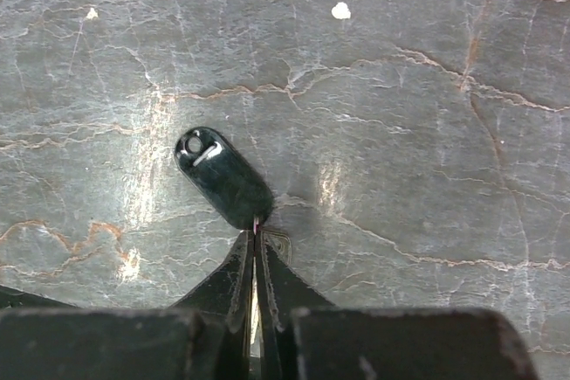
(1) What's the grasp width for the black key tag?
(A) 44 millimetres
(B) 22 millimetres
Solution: B
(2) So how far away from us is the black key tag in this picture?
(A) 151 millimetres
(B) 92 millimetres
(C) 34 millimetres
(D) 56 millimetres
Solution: A
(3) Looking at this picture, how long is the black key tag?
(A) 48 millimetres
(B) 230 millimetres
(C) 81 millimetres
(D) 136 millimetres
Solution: A
